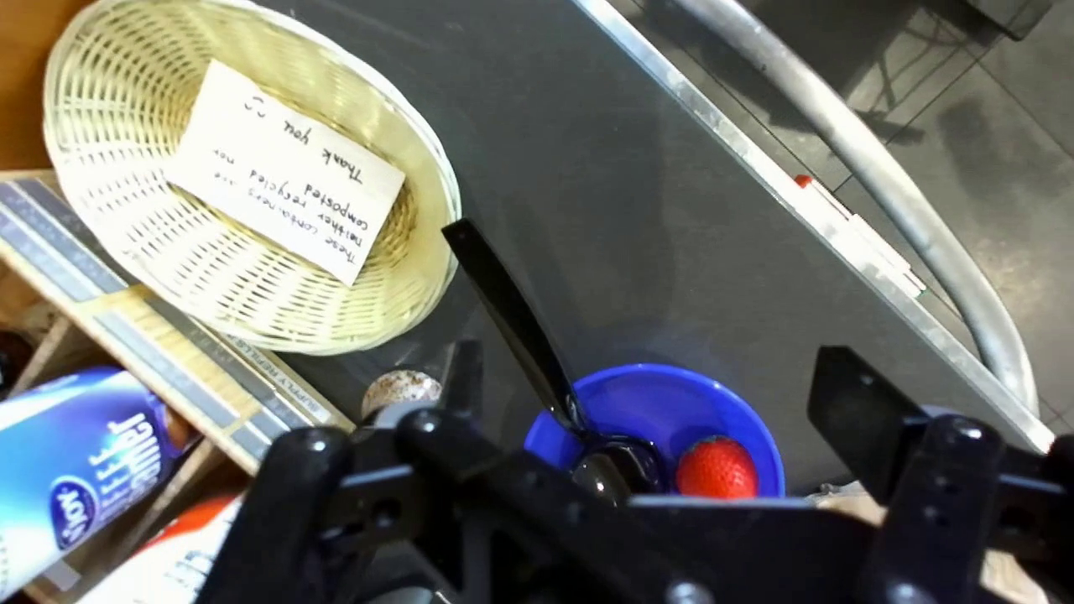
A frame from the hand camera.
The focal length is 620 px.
Prompt: Compared to 3 centimetres, is the handwritten note at (289,171) wider? (Y/N)
Response: Y

Prompt: Quick one: depth of the strawberry at (719,467)? No need to be exact.
Response: Looks like 34 centimetres.

Prompt: What's the distance from my viewpoint to the counter at (604,209)? No need to be exact.
Response: Around 35 centimetres.

Prompt: How far is the blue bowl at (671,394) from me, looking through this camera? No need to be exact.
Response: Approximately 34 centimetres.

Prompt: Tell me how far into the scene the handwritten note at (289,171) sits, measured from the camera. No need to be exact.
Response: Close to 36 centimetres.

